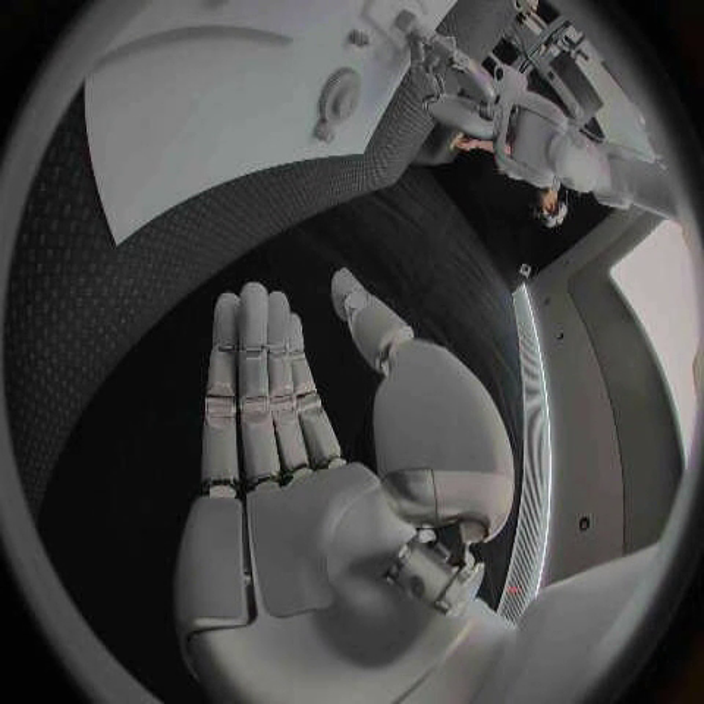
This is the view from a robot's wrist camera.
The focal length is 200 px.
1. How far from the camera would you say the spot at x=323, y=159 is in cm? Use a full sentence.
As far as I can tell, the spot at x=323, y=159 is 24.1 cm from the camera.
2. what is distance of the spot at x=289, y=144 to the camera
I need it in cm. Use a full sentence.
The spot at x=289, y=144 has a depth from the camera of 17.1 cm.
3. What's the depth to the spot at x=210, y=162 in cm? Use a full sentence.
In this image, the depth of the spot at x=210, y=162 is roughly 11.1 cm.
